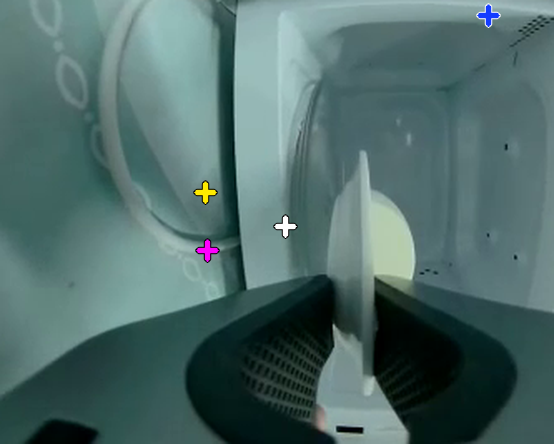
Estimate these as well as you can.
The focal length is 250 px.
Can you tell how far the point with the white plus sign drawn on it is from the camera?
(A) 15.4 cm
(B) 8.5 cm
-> (A) 15.4 cm
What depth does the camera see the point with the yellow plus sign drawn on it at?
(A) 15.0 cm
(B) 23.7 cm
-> (A) 15.0 cm
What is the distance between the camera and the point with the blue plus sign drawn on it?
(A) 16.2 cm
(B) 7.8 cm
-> (B) 7.8 cm
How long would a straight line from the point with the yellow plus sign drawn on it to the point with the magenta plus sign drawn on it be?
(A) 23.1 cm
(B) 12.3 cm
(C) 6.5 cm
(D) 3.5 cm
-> (D) 3.5 cm
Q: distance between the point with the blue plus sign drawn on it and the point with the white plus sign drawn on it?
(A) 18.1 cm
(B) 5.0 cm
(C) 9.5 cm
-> (A) 18.1 cm
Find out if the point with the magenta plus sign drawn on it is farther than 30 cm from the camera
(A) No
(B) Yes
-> (A) No
